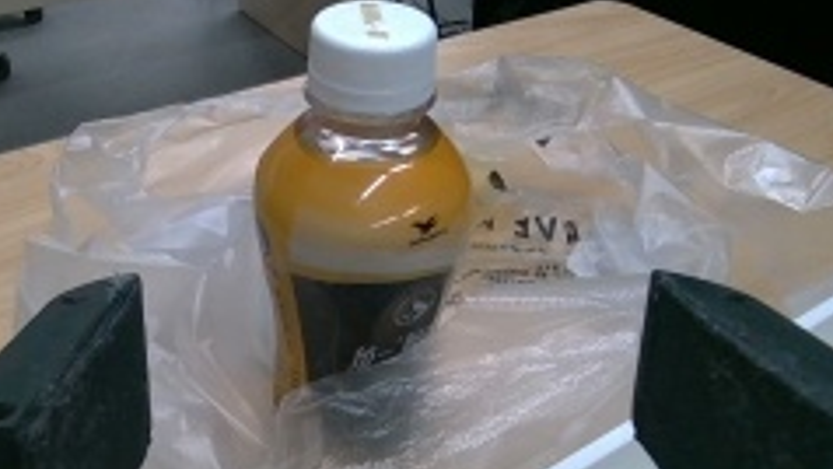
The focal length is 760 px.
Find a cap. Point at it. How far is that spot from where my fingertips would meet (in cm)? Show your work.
Where the fingertips would meet: at (380, 331), depth ≈ 11.4 cm
Cap: at (372, 40), depth ≈ 16.8 cm
Forward = object depth - fingertip depth = 16.8 - 11.4 = 5.4 cm
Right of the fingertips ≈ 0.3 cm
Down from the fingertips ≈ -6.1 cm
Distance = sqrt(forward^2 + right^2 + down^2) = sqrt(5.4^2 + 0.3^2 + (-6.1)^2) = 8.2 cm
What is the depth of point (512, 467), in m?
0.184
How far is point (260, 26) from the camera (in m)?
2.036
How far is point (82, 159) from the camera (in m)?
0.268
